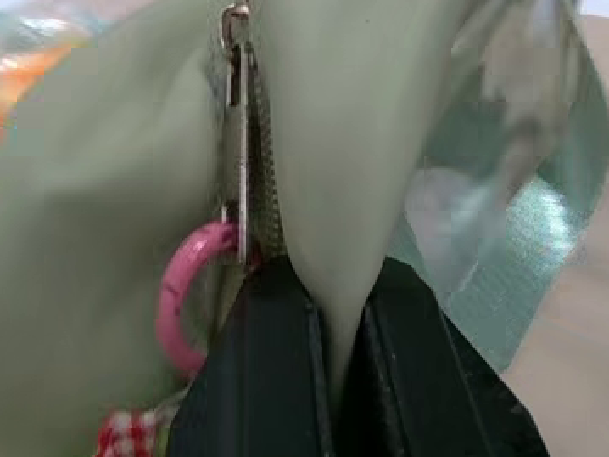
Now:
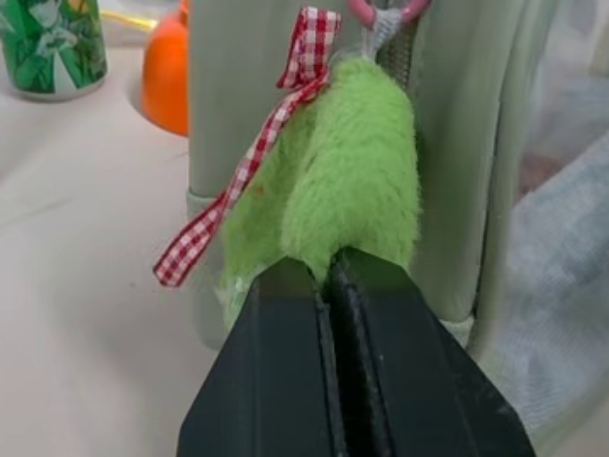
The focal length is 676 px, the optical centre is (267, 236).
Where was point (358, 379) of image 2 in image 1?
on the gripper
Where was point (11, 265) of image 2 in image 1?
out of view
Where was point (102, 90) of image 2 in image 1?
out of view
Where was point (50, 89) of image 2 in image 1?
out of view
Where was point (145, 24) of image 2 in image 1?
out of view
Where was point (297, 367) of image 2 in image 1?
on the gripper
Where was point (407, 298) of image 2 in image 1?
on the gripper
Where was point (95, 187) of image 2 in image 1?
out of view
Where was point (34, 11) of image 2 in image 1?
out of view
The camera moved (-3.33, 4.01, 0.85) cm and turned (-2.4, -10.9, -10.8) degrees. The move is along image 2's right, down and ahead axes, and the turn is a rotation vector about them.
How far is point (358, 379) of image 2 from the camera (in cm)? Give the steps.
Match in image 1: it moves with the camera, so can't triangulate
Estimated depth: about 7.0 cm
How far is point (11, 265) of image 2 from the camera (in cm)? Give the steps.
Match in image 1: out of view, so can't triangulate
Estimated depth: about 26.0 cm
